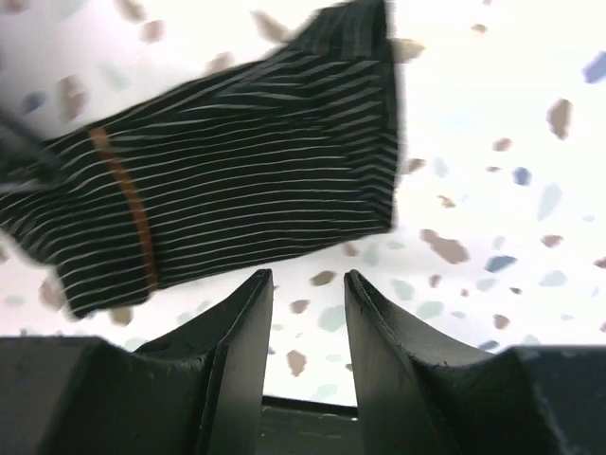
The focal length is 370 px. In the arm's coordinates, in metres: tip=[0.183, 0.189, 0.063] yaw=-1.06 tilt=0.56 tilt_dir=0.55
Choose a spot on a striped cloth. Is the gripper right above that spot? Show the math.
Striped cloth: pixel (261, 161)
Spot straight below the gripper: (310, 241)
Gap right in the picture ≈ -0.023 m
Gap up in the picture ≈ 0.041 m
Picture right, in the arm's axes = (cos(yaw), sin(yaw)) = (cos(-1.06), sin(-1.06)) = (0.489, -0.872)
Picture up, in the arm's axes = (-sin(yaw), cos(yaw)) = (0.872, 0.489)
Move = gap right × picture right + gap up × picture up = -0.023 × (0.489, -0.872) + 0.041 × (0.872, 0.489) = (0.025, 0.040) m
Target = tip + move = (0.183, 0.189) + (0.025, 0.040) = (0.208, 0.229) m
Distance to move = √(0.025² + 0.040²) = 0.047 m
Lined up (within 0.02 m)? 0.047 ≥ 0.02, so no
